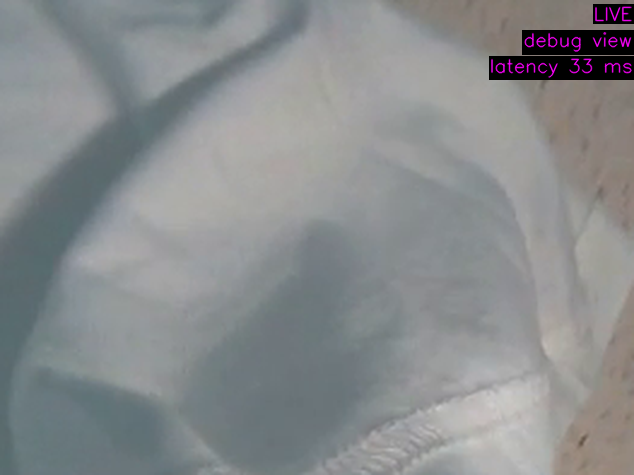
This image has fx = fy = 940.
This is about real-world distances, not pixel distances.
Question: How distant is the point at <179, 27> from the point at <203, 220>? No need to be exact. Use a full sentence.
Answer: Between the point at <203, 220> and the point at <179, 27>, the distance is 0.07 m.

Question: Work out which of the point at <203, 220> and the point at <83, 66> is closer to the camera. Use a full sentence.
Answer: Weighing the point at <203, 220> against the point at <83, 66> for camera distance, the nearer is the point at <203, 220>.

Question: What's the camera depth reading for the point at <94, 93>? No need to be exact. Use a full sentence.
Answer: The point at <94, 93> sits 0.24 m from the camera.

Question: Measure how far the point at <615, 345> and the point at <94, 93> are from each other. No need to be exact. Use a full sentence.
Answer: The real-world distance between the point at <615, 345> and the point at <94, 93> is approximately 0.16 m.

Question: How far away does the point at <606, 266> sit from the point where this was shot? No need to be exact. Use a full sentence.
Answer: From where the picture was taken, the point at <606, 266> is about 0.27 m away.

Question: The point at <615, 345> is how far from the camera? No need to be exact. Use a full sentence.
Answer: Relative to the camera, the point at <615, 345> sits at a depth of 0.26 m.

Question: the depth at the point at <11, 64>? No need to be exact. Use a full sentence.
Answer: The z-distance from the camera to the point at <11, 64> is 0.25 m.

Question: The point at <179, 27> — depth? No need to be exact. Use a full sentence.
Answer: The estimated depth of the point at <179, 27> from the camera is 0.25 m.

